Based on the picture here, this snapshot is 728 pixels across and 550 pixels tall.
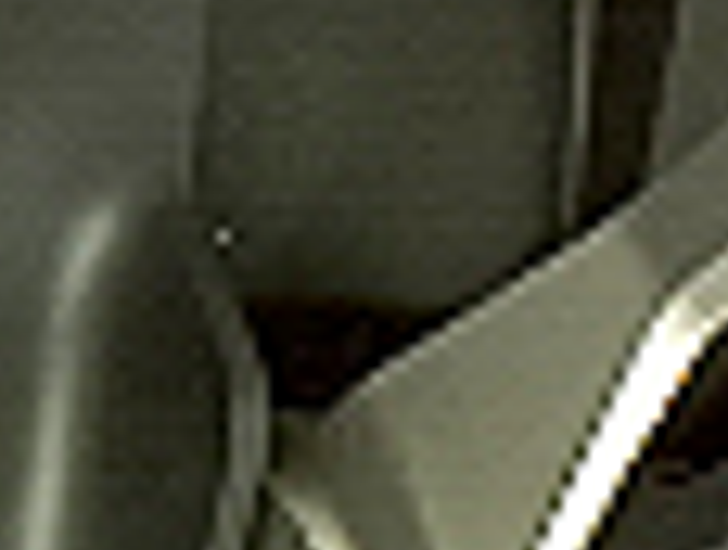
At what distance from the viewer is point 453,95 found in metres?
0.394

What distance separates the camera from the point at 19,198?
0.869 feet

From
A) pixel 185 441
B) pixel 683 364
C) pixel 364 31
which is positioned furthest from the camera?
pixel 364 31

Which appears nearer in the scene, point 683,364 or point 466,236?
point 683,364

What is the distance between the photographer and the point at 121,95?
0.279 meters

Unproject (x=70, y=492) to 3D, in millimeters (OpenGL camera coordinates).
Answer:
(-73, -54, -276)

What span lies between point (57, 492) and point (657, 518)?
0.142 m

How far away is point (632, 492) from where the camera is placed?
23.9 centimetres

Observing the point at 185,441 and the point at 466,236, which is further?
the point at 466,236

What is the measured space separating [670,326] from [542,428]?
0.033 metres

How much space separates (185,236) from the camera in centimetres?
28.1

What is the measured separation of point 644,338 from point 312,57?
0.167 m

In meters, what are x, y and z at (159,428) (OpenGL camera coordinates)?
(-0.050, -0.037, -0.273)

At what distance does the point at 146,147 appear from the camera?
0.931 feet

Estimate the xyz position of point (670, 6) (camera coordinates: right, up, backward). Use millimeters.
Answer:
(103, 90, -419)

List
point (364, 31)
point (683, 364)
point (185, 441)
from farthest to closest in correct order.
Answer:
point (364, 31) → point (185, 441) → point (683, 364)

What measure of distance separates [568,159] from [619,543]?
0.221m

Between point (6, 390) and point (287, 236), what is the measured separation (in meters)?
0.113

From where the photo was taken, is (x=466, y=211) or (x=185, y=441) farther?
(x=466, y=211)

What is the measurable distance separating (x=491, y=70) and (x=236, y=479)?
195mm

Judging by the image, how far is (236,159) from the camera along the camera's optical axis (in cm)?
34.0

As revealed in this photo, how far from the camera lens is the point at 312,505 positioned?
0.893 ft

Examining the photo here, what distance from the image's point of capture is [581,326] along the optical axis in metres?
0.234
